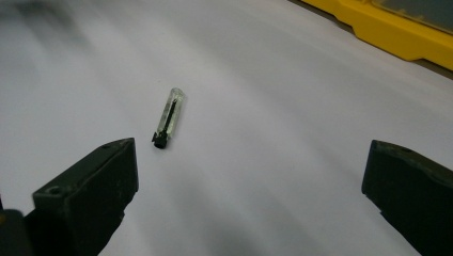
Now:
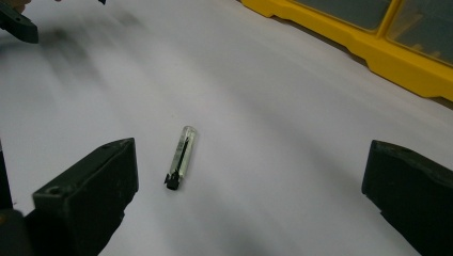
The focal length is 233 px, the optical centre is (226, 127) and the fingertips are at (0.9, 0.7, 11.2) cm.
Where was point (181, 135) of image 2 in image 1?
[168, 97]
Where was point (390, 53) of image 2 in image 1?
[376, 18]
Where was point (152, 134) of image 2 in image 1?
[139, 98]
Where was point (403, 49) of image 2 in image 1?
[389, 13]
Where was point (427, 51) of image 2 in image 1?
[412, 15]
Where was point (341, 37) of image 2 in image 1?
[328, 5]
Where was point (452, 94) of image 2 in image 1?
[435, 55]
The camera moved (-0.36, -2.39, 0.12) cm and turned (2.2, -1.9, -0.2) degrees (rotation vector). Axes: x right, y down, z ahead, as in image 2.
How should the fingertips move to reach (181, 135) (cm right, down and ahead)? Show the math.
Match in image 1: (168, 97)
Lens distortion: small
Corrected for the turn = (168, 97) rotated by (-2.2, 1.9, 0.2) degrees = (176, 106)
Parallax in y = 106 - 135 = -29 px
Pixels from centre = 106 - 127 = -21 px
Depth = (focal length * move down - pixels from centre * move ahead) / parallax = (233 * (-2.39) - (-21) * 0.12) / (-29) = (-556.87 - (-2.52)) / (-29) = -554.35 / (-29) = 19.1 cm
Right of the camera = (x - centre x) * depth / focal length = (181 - 226) * 19.1 / 233 = -3.7 cm
Down from the camera = (y - centre y) * depth / focal length = (135 - 127) * 19.1 / 233 = 0.7 cm
Offset = (right, down, depth) - fingertips = (-3.7, 0.7, 19.1) - (0.9, 0.7, 11.2) = (-4.6, 0.0, 7.9) cm
Would the fingertips close on that exact spot? no
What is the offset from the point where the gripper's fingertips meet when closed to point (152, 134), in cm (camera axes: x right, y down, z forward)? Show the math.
Match in image 1: (139, 98)
Lens distortion: small
Corrected for the turn = (139, 98) rotated by (-2.2, 1.9, 0.2) degrees = (148, 107)
Parallax in y = 107 - 134 = -27 px
Pixels from centre = 107 - 127 = -20 px
Depth = (focal length * move down - pixels from centre * move ahead) / parallax = (233 * (-2.39) - (-20) * 0.12) / (-27) = (-556.87 - (-2.4)) / (-27) = -554.47 / (-27) = 20.5 cm
Right of the camera = (x - centre x) * depth / focal length = (152 - 226) * 20.5 / 233 = -6.5 cm
Down from the camera = (y - centre y) * depth / focal length = (134 - 127) * 20.5 / 233 = 0.6 cm
Offset = (right, down, depth) - fingertips = (-6.5, 0.6, 20.5) - (0.9, 0.7, 11.2) = (-7.4, -0.1, 9.3) cm
Would the fingertips close on that exact spot? no
